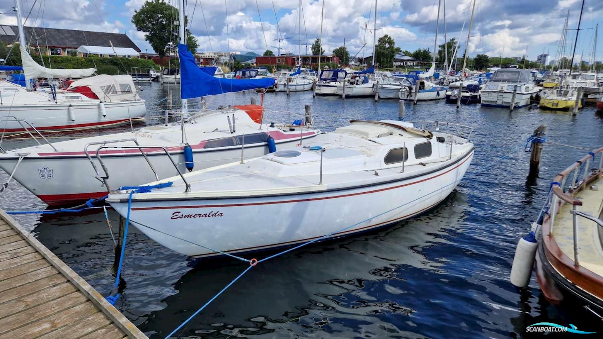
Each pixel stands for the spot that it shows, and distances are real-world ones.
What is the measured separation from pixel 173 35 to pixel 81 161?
66.5 meters

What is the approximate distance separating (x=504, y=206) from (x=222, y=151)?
896cm

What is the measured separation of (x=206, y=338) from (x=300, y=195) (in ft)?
9.99

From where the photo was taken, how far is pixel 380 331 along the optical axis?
242 inches

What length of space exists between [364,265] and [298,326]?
7.95ft

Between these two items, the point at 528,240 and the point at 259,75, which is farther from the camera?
the point at 259,75

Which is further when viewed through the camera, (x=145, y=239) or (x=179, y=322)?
(x=145, y=239)

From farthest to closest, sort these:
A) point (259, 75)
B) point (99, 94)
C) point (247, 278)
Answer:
point (259, 75) > point (99, 94) > point (247, 278)

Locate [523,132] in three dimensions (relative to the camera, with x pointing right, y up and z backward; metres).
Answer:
(14.26, 2.37, -24.20)

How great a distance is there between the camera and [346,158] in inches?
355

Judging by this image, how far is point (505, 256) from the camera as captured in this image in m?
8.60

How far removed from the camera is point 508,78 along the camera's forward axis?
122 feet

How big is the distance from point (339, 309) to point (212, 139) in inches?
290

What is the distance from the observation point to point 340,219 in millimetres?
8289

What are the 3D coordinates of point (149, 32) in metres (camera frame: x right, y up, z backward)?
(-31.06, 28.13, -77.12)

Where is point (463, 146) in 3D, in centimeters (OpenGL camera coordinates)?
(511, 71, -1190)

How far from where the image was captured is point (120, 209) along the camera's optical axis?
6.45 meters

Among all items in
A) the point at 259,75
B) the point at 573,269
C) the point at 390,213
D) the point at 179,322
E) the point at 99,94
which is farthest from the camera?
the point at 259,75

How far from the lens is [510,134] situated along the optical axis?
23641mm

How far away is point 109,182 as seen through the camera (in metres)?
10.8

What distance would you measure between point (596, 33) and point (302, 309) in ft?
290

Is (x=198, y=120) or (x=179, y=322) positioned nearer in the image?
(x=179, y=322)

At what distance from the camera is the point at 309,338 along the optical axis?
5.97 m
